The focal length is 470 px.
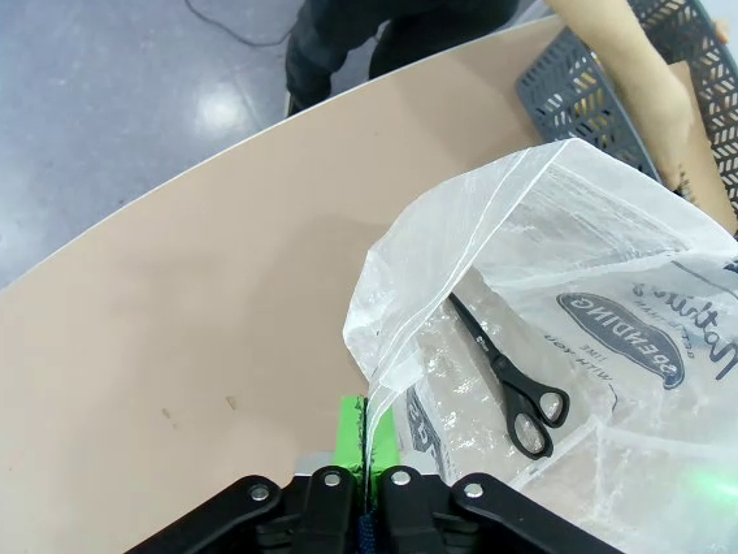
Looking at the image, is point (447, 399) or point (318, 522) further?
point (447, 399)

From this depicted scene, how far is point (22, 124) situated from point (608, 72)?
1.62 m

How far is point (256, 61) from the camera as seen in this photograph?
1.34 meters

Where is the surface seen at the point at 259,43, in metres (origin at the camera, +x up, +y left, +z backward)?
(0.739, 0.349, -1.343)

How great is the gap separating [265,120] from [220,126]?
138 millimetres

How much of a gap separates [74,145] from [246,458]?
1.30m

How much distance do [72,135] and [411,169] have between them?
4.285 feet

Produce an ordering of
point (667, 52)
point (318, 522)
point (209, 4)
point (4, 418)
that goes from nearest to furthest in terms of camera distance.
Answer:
point (318, 522)
point (4, 418)
point (667, 52)
point (209, 4)

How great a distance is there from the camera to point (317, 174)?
1.316 ft

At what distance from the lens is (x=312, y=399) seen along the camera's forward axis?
39.3cm

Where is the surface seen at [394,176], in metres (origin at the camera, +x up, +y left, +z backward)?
(0.090, -0.022, -0.412)

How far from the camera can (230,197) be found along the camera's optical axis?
15.24 inches

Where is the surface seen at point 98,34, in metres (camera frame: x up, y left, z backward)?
(0.813, 0.904, -1.245)

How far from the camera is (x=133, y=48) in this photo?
1268 millimetres

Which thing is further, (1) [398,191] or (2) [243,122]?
(2) [243,122]

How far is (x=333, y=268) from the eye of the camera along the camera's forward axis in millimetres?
401

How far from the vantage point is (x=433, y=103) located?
0.42 meters

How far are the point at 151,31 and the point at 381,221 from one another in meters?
1.36

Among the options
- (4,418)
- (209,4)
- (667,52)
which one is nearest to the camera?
(4,418)

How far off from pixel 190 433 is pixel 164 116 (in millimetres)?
1196

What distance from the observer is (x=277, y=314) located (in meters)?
0.39

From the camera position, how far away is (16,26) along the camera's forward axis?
1.18m
